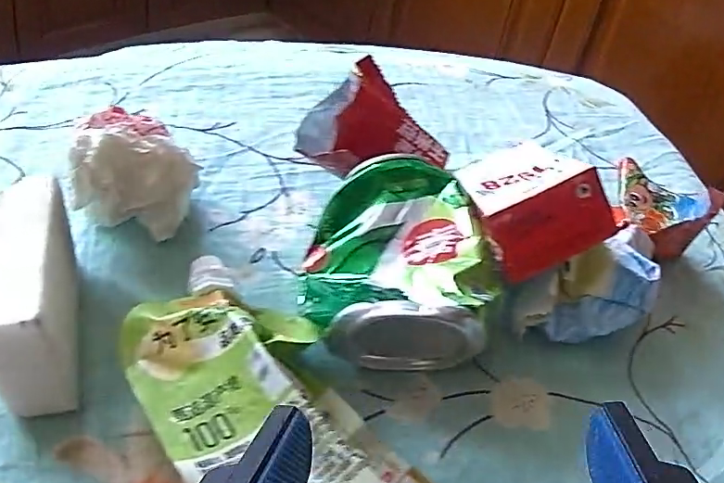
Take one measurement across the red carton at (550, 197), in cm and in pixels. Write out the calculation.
Physical size ≈ 4.8 cm
Edge pixels: (485, 229), (599, 174)
Size in pixels = √((599 − 485)² + (229 − 174)²) = 127 px
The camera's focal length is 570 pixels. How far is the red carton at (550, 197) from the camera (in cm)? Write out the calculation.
Distance = focal length × physical size ÷ size in pixels = 570 × 4.8 ÷ 127 = 21.5 cm
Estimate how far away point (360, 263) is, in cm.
21.5
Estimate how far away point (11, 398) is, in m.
0.144
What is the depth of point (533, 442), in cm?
20.2
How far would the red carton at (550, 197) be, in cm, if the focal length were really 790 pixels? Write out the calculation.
Distance = focal length × physical size ÷ size in pixels = 790 × 4.8 ÷ 127 = 29.9 cm
